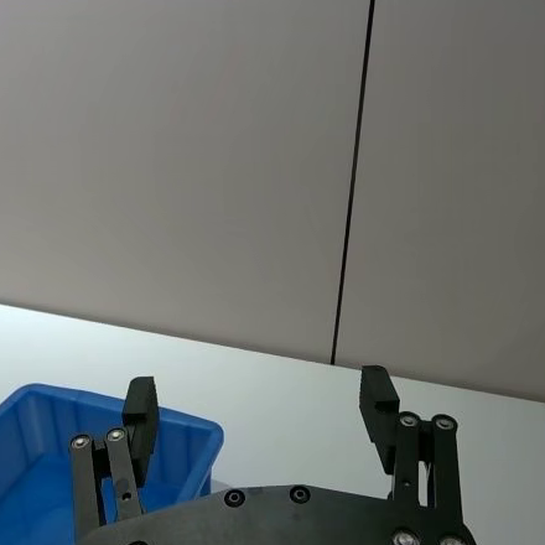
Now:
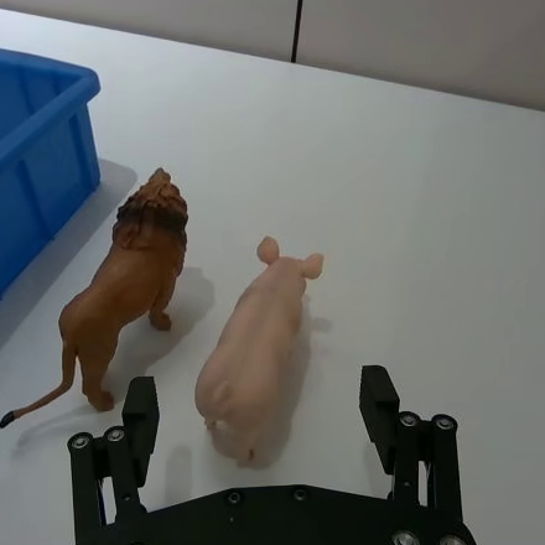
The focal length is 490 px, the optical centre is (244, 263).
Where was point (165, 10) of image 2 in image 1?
[231, 325]
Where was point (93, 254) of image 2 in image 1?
out of view
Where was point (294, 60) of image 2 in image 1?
[333, 361]
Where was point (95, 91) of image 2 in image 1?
[223, 442]
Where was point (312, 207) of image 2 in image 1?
hidden
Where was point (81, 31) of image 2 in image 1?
[162, 341]
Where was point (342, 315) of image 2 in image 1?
out of view
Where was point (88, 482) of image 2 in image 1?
on the gripper
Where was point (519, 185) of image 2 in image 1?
out of view
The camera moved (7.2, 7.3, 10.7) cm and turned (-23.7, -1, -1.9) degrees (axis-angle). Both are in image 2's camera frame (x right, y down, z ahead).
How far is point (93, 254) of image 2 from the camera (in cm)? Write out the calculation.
Same point in image 1: out of view, so can't triangulate
Estimated depth ~ 27.8 cm
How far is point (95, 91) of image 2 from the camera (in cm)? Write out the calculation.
Same point in image 1: (223, 442)
Lens distortion: small
Without the rotation = (223, 442) rotated by (23.7, 1, 1.9) degrees = (230, 231)
Parallax in y = 231 - 91 = 140 px
Pixels from centre = 231 - 263 = -32 px
Depth = (focal length * move down - pixels from centre * move ahead) / parallax = (490 * 7.3 - (-32) * 10.7) / 140 = (3577 - (-342.4)) / 140 = 3919.4 / 140 = 28.0 cm
